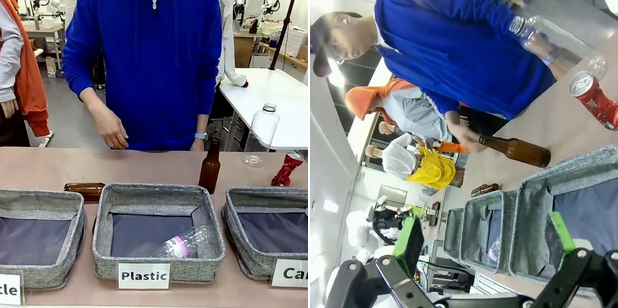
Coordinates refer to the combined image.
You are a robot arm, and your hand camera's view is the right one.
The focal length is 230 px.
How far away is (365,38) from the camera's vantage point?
661mm

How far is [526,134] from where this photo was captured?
0.741m

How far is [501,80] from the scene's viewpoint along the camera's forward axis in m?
0.739

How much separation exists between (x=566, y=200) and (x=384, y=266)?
44.8 cm

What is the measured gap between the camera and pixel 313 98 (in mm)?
2429

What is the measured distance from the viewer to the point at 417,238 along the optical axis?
0.128m

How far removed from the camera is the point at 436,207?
252.3 cm

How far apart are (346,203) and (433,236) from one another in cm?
386.1

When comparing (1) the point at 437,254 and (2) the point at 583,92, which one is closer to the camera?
(2) the point at 583,92

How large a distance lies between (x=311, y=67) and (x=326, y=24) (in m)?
2.100

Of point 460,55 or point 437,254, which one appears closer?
point 460,55

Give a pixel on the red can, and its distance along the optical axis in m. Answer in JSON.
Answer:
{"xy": [596, 100], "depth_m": 0.338}

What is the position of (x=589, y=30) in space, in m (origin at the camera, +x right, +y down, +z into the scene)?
(1.084, -1.099, 1.635)

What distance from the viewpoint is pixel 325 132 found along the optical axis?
10.372 feet

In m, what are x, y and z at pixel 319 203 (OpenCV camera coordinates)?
(-2.453, 0.818, 3.347)

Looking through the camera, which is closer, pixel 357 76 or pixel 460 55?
pixel 460 55

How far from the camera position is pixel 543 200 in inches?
20.27

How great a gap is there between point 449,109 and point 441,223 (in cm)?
159.0
